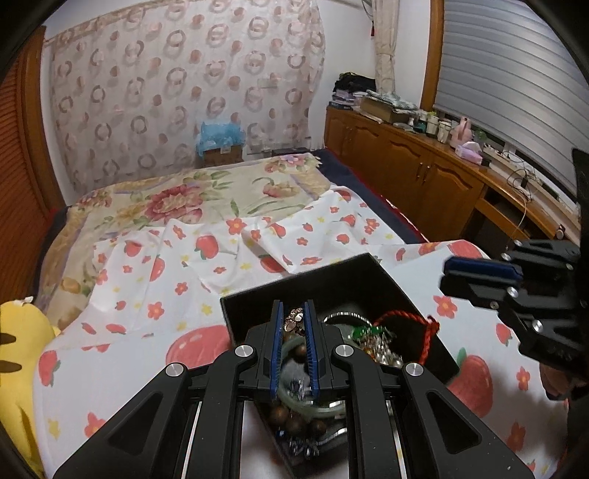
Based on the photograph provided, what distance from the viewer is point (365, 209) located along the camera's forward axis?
0.840 m

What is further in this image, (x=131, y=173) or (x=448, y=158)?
(x=131, y=173)

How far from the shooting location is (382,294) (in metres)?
0.180

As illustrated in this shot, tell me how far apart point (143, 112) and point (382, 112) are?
1.759 metres

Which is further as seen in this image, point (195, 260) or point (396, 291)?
point (195, 260)

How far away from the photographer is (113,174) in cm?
134.6

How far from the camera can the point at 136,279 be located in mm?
512

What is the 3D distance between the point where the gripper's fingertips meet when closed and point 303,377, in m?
0.064

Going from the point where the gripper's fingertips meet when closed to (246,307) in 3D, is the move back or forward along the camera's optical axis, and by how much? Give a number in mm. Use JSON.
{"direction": "forward", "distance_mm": 28}

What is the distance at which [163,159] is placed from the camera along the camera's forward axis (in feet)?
4.967

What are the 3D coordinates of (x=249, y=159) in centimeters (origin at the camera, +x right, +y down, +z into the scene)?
(-39.8, -79.9, 185.1)

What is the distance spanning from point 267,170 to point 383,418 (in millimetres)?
1137

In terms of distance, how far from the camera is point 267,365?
7.5 centimetres

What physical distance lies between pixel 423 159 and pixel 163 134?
1.857 m

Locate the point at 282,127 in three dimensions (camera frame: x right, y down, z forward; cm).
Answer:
(-10.2, -106.2, 175.2)

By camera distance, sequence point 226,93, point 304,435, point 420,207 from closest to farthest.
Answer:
point 304,435, point 420,207, point 226,93

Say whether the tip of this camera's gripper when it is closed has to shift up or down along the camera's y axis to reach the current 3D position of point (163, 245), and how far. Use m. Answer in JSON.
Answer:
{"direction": "up", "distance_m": 0.049}

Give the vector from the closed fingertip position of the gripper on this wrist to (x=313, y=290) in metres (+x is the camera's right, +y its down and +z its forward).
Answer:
(0.015, -0.002, 0.051)

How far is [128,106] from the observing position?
108.2 cm

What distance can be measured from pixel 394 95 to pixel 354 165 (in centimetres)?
71.1

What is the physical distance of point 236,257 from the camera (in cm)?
59.8

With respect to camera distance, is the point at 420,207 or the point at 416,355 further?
the point at 420,207

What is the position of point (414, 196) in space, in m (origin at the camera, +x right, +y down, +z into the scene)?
(0.773, -0.350, 1.288)

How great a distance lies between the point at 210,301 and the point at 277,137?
172.8 cm

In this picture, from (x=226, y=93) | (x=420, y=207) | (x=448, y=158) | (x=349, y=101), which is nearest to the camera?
(x=448, y=158)

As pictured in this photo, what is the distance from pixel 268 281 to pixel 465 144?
50.80 inches

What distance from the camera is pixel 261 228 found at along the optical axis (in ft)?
2.023
